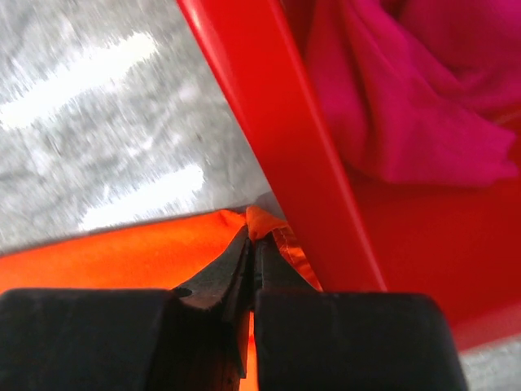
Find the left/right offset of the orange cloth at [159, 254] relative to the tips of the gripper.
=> left 46 mm
